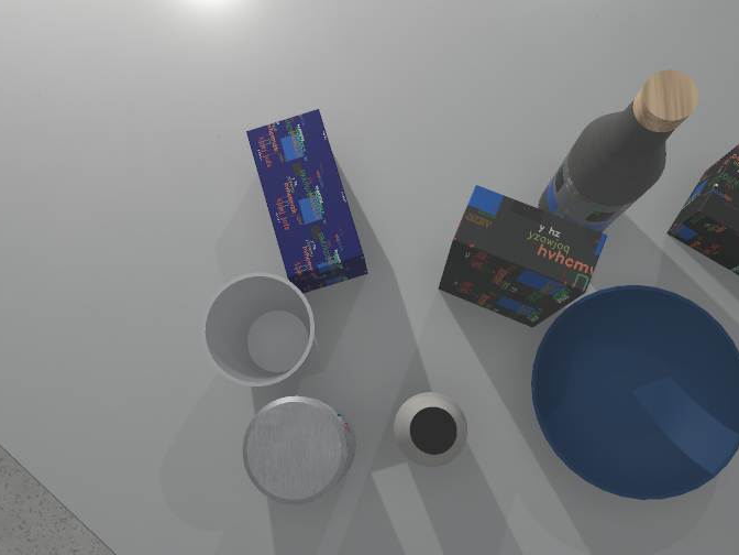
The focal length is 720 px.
**Question:** The bottle at pixel column 430, row 430 vs the box at pixel column 307, row 202: is the first one nearer the camera? Answer yes or no.
**Answer:** Yes.

**Question:** Depth reading at the spot at column 611, row 352? Roughly is fine. Answer in a sentence.
**Answer:** I'd say 608 millimetres.

**Question:** How far away does the spot at column 487, row 365 sit from the point where this was shot? Roughly is fine. Tell me briefly.
**Answer:** Roughly 614 millimetres.

**Question:** Work out which of the can at pixel column 298, row 449 and the spot at column 609, row 334 is closer to the camera. Answer in a sentence.
**Answer:** The nearer one is the can at pixel column 298, row 449.

**Question:** Tell me the distance between the can at pixel column 298, row 449 and the box at pixel column 307, row 202. Roughly is fine. Tell me briefly.
**Answer:** Looks like 191 millimetres.

